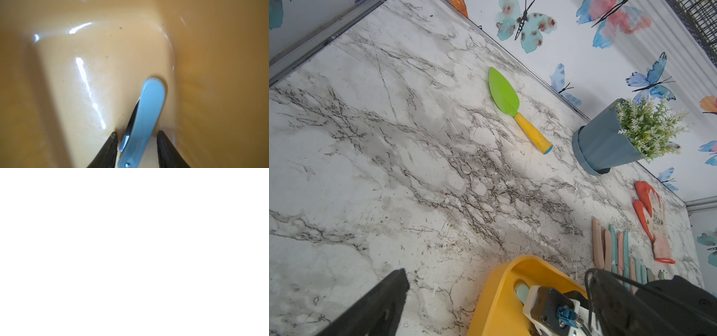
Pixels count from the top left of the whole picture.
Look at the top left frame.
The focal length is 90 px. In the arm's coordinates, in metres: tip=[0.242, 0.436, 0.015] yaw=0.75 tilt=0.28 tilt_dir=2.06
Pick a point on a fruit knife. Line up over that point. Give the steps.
Fruit knife: at (150, 104)
Spot straight below the gripper: (135, 137)
Error right in the picture ~ 0.013 m
Error up in the picture ~ 0.033 m
Picture right, in the arm's axes = (cos(yaw), sin(yaw)) = (cos(0.75), sin(0.75)) = (0.732, 0.682)
Picture up, in the arm's axes = (-sin(yaw), cos(yaw)) = (-0.682, 0.732)
Move = error right * picture right + error up * picture up = 0.013 * (0.732, 0.682) + 0.033 * (-0.682, 0.732) = (-0.013, 0.033) m
Goal = tip + move = (0.242, 0.436) + (-0.013, 0.033) = (0.229, 0.469) m
Distance to move = sqrt((-0.013)**2 + 0.033**2) = 0.035 m
Lined up already (within 0.02 m)? 0.035 >= 0.02, so no
